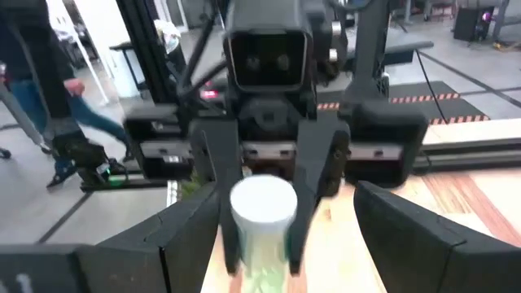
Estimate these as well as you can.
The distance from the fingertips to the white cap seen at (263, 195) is 1.2 centimetres.
